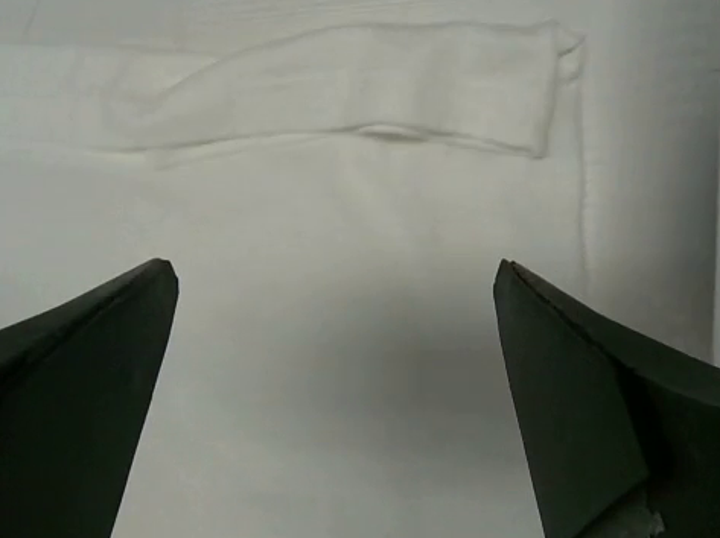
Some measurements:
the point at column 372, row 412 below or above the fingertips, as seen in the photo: below
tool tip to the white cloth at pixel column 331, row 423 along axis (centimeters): 1.8
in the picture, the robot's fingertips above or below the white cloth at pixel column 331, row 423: above
